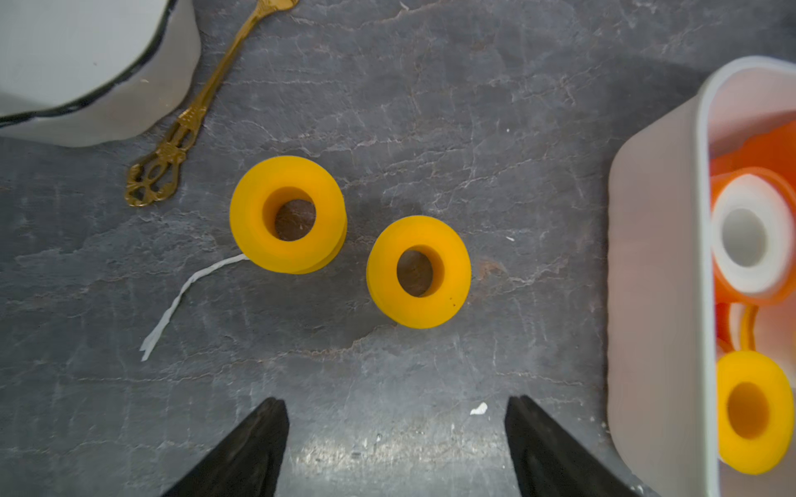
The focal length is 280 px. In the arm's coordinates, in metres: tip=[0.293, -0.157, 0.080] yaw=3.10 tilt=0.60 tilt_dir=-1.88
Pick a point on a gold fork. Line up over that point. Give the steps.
Gold fork: pixel (164, 159)
Where the gripper would land: (373, 354)
Gap right in the image ≈ -0.120 m
Gap up in the image ≈ 0.106 m
Image right, in the arm's axes = (cos(yaw), sin(yaw)) = (cos(3.10), sin(3.10)) = (-0.999, 0.042)
Image up, in the arm's axes = (-sin(yaw), cos(yaw)) = (-0.042, -0.999)
Move = gap right × image right + gap up × image up = -0.120 × (-0.999, 0.042) + 0.106 × (-0.042, -0.999) = (0.115, -0.111) m
Target = tip + move = (0.293, -0.157) + (0.115, -0.111) = (0.408, -0.268) m
Distance to move = √(0.115² + (-0.111)²) = 0.160 m
Lined up to begin with (within 0.02 m)? 0.160 ≥ 0.02, so no
